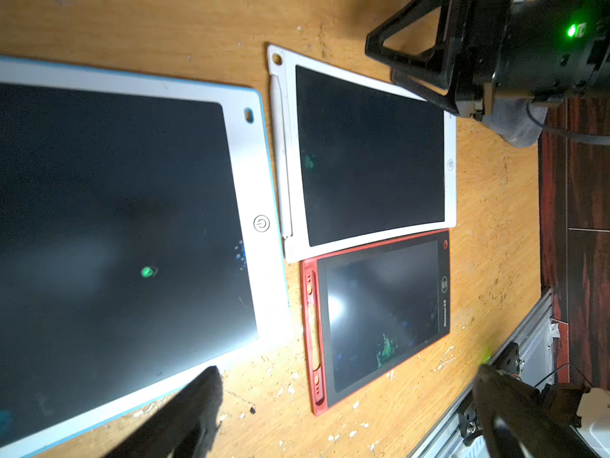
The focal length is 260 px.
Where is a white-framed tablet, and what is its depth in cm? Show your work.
Location: (126, 272)
Endpoints: (129, 73), (129, 411)
Apparent size = 411 - 73 = 338 px
Real size ~ 19.4 cm
Distance = focal length * real size / apparent size = 260 * 19.4 / 338 = 14.9 cm
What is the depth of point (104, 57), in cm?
14.6
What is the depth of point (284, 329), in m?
0.222
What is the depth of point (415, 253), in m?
0.316
